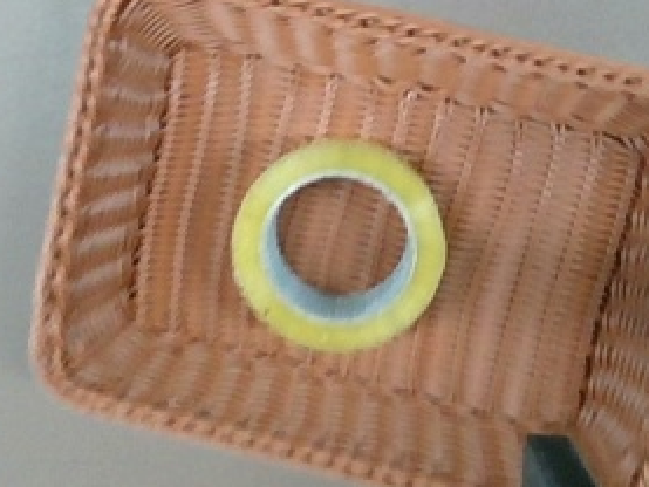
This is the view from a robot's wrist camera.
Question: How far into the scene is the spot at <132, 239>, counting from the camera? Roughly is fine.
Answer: Roughly 0.54 metres from the viewpoint.

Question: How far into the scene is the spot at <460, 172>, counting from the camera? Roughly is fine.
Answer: Roughly 0.53 metres from the viewpoint.

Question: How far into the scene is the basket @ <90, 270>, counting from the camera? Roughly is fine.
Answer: Roughly 0.52 metres from the viewpoint.

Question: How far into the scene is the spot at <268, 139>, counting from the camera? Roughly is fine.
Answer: Roughly 0.53 metres from the viewpoint.

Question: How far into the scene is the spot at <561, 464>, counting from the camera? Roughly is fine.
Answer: Roughly 0.14 metres from the viewpoint.

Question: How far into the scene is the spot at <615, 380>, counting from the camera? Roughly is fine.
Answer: Roughly 0.52 metres from the viewpoint.

